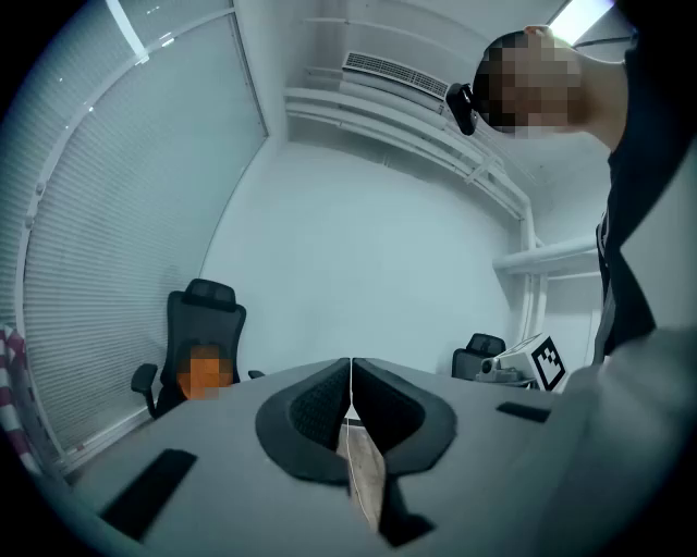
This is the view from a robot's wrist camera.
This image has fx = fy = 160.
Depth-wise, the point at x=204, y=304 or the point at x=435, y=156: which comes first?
The point at x=204, y=304.
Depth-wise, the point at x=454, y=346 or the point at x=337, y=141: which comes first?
The point at x=454, y=346.
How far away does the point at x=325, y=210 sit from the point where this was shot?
137 cm.
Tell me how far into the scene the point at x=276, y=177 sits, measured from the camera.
137 cm.
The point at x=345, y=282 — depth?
129 cm.
